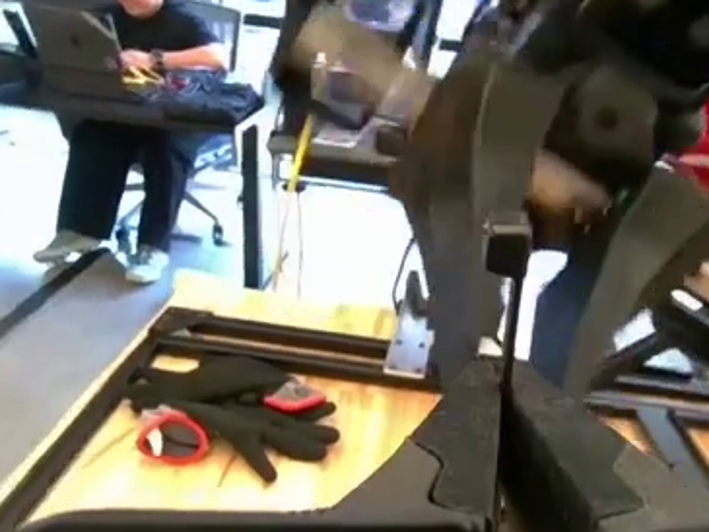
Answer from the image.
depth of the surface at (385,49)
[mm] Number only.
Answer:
187
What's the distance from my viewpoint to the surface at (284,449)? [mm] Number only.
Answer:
664
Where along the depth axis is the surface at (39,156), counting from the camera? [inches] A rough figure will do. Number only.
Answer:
164
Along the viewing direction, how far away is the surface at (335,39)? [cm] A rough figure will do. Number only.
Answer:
18
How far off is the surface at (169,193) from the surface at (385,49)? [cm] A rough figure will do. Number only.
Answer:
274
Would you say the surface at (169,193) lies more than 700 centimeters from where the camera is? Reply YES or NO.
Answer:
NO
